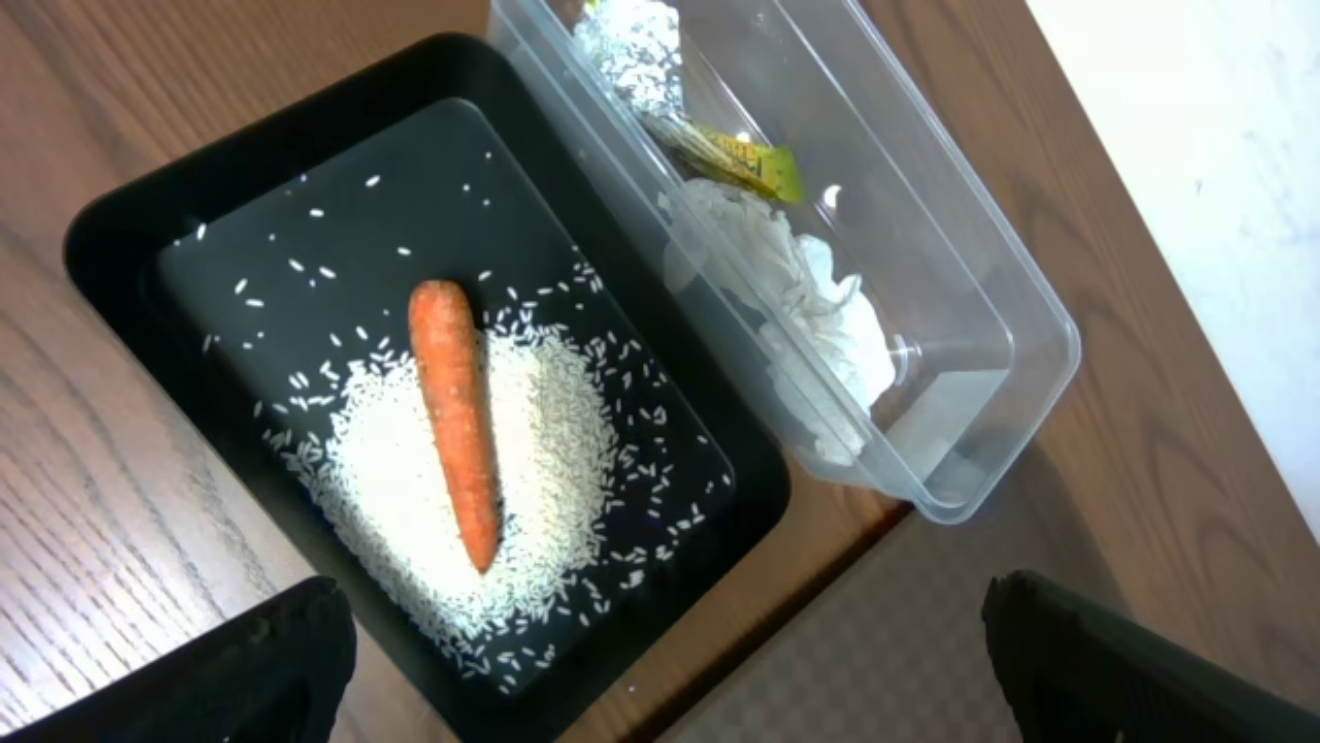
> Camera-to-carrot range (inches)? A rough figure will do. Answer in a sentence.
Looking through the camera, the carrot is about 11 inches away.
> how long the carrot is (inches)? A rough figure will do. Answer in a sentence.
Along its longest axis, the carrot measures 5 inches.
